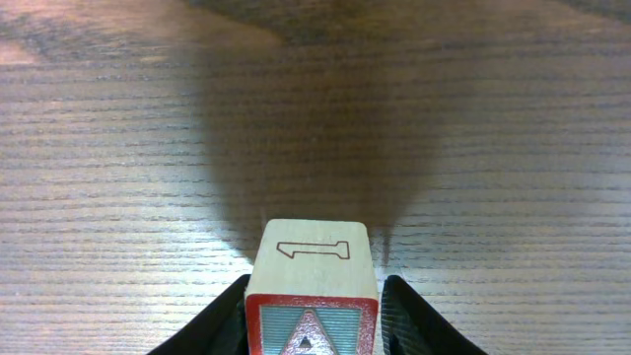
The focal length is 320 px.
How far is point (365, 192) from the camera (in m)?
0.092
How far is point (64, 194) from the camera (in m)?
0.095
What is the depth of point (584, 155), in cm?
8.5
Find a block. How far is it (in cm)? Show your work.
Location: (312, 301)
Edges: (247, 287), (376, 287)
Size in pixels = 376 - 247 = 129 px
Real size ≈ 2.8 cm
Distance from the camera = focal length · real size / size in pixels = 320 · 2.8 / 129 = 6.9 cm
